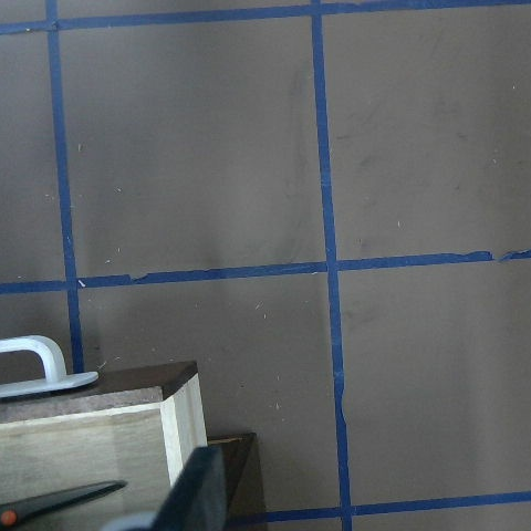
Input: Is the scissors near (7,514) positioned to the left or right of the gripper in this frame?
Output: left
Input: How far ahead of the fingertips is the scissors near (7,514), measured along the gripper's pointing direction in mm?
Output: 160
